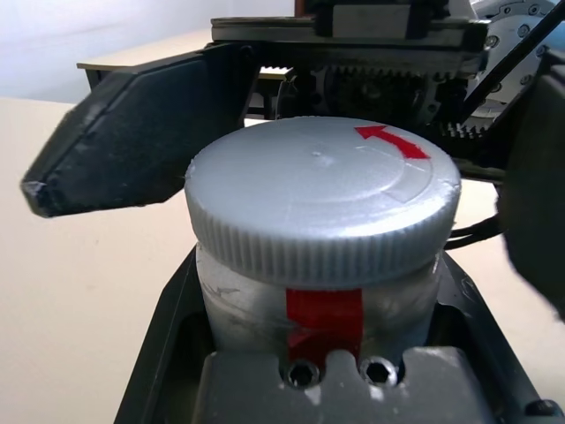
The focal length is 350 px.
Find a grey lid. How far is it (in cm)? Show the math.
Pixel: (312, 202)
Edges: (187, 198), (456, 207)
Size in pixels = sqrt((456 - 187)**2 + (207 - 198)**2) = 269 px
Real size ~ 6.0 cm
Distance = focal length * real size / size in pixels = 350 * 6.0 / 269 = 7.8 cm
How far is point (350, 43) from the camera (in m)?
0.111
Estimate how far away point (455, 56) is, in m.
0.103
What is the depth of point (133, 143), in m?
0.089
